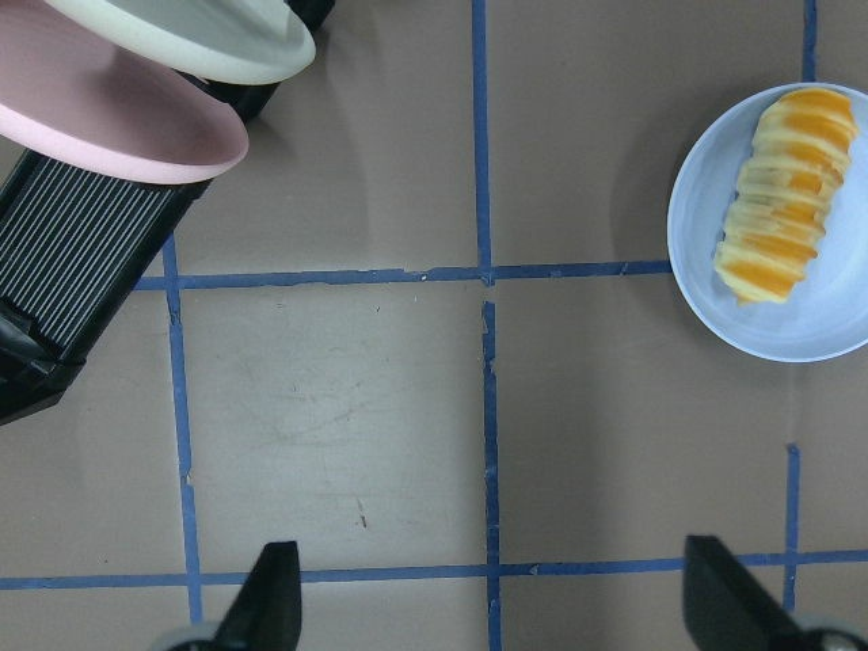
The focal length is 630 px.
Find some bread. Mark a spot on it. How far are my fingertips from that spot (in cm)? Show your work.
Where the fingertips would meet: at (486, 553), depth ≈ 16.0 cm
Bread: at (794, 172), depth ≈ 42.8 cm
Forward = object depth - fingertip depth = 42.8 - 16.0 = 26.8 cm
Right of the fingertips ≈ 23.0 cm
Down from the fingertips ≈ -16.3 cm
Distance = √(forward² + right² + down²) = √(26.8² + 23.0² + (-16.3)²) = 38.9 cm
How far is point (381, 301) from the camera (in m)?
0.48
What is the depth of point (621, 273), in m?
0.48
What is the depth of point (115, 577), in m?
0.51
